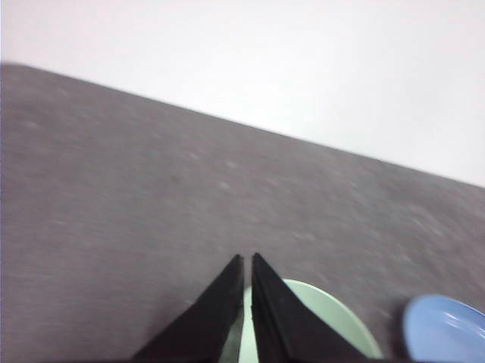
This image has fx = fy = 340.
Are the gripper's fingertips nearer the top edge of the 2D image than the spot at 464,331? Yes.
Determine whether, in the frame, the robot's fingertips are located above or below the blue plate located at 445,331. Above.
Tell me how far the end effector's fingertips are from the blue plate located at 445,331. 414 mm.
